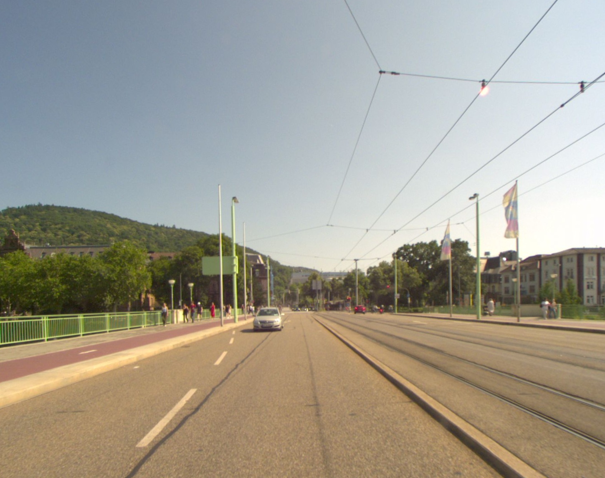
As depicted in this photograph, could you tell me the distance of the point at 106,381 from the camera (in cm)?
827

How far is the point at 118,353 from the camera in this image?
39.2 ft

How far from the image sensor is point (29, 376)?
7970mm

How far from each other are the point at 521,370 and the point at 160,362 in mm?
9735

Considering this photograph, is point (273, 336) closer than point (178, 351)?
No

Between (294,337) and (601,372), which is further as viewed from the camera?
(294,337)

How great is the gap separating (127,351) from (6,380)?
16.0 feet

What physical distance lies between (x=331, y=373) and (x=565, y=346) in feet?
33.3

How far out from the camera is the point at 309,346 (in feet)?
47.3

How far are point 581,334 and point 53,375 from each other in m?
22.7

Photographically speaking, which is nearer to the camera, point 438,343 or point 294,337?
point 438,343

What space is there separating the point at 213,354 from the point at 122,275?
66839mm

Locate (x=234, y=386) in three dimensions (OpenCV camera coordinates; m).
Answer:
(-1.44, 3.08, 7.52)

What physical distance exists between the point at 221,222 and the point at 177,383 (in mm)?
19859

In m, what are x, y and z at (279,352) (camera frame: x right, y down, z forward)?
(-0.82, 3.94, 12.70)

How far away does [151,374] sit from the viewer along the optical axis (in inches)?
362

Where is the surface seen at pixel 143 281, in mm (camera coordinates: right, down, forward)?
(-31553, 8483, 74263)

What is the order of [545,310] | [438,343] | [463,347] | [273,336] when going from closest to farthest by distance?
[463,347] < [438,343] < [273,336] < [545,310]

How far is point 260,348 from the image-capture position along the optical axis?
47.0ft

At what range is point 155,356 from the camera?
11909 millimetres

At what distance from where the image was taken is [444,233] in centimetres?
3930

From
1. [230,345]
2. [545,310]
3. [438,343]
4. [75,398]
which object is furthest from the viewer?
[545,310]

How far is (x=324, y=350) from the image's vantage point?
507 inches
